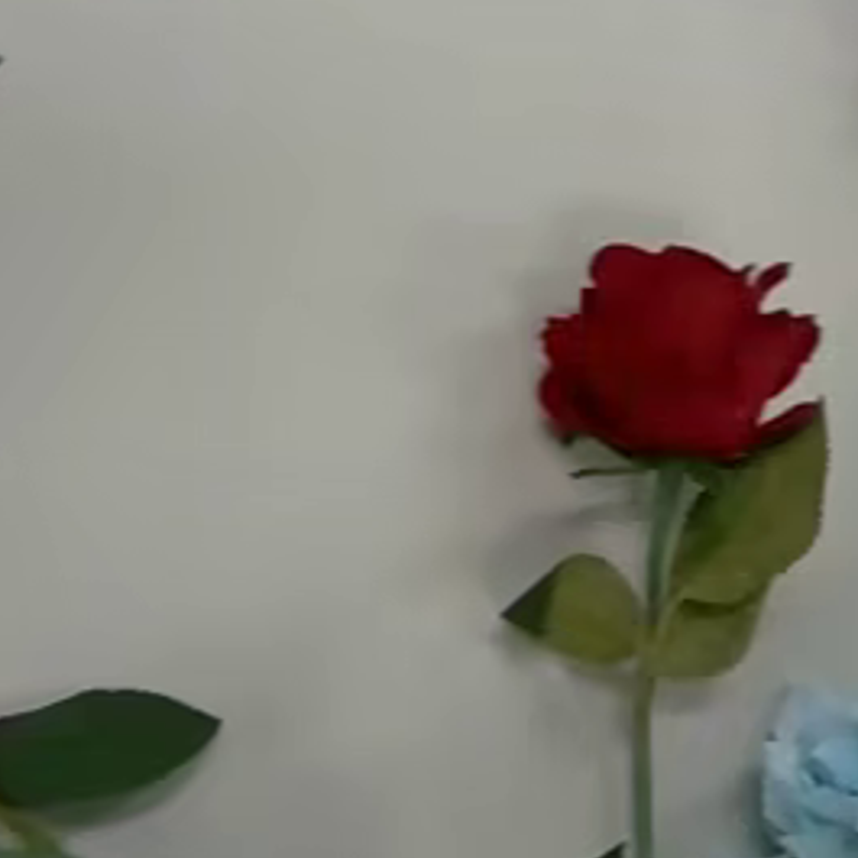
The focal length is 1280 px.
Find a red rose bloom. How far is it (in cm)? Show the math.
Location: (675, 348)
Edges: (547, 345), (809, 358)
Span in pixels = √((809 - 547)² + (358 - 345)²) = 262 px
True span ≈ 8.2 cm
Depth = focal length · true span / span in pixels = 1280 · 8.2 / 262 = 40.1 cm
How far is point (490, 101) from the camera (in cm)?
42.8
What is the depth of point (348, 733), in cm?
34.6
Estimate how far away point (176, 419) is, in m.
0.343
